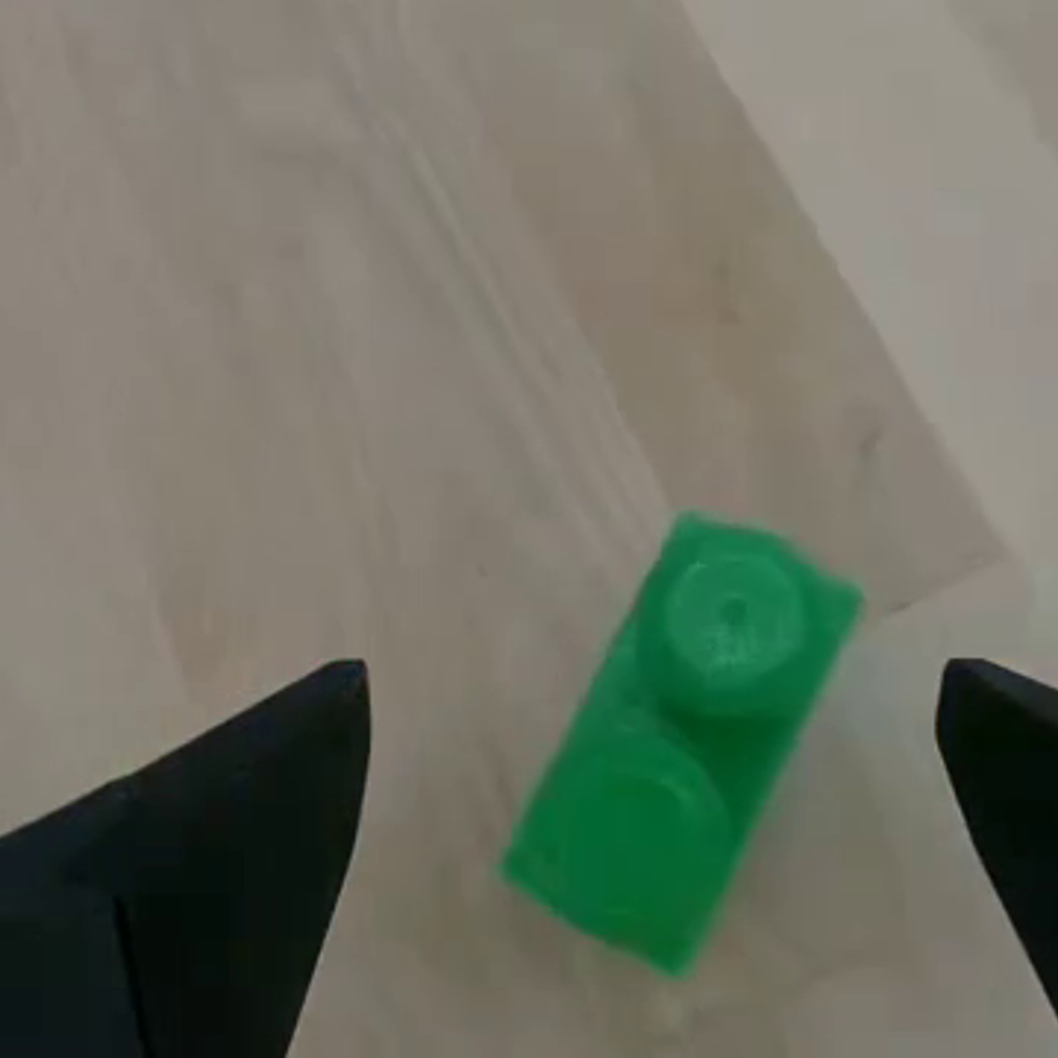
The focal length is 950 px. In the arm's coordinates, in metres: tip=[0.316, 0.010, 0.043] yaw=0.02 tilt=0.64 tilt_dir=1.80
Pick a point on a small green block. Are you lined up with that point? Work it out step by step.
Small green block: at (683, 733)
Where the gripper would land, going straight down: (664, 710)
Error right in the picture ~ 0.002 m
Error up in the picture ~ -0.003 m
Picture right, in the arm's axes = (cos(yaw), sin(yaw)) = (cos(0.02), sin(0.02)) = (1.000, 0.020)
Picture up, in the arm's axes = (-sin(yaw), cos(yaw)) = (-0.020, 1.000)
Move = error right * picture right + error up * picture up = 0.002 * (1.000, 0.020) + (-0.003) * (-0.020, 1.000) = (0.002, -0.003) m
Target = tip + move = (0.316, 0.010) + (0.002, -0.003) = (0.318, 0.007) m
Distance to move = sqrt(0.002**2 + (-0.003)**2) = 0.004 m
Lined up (within 0.02 m)? 0.004 < 0.02, so yes
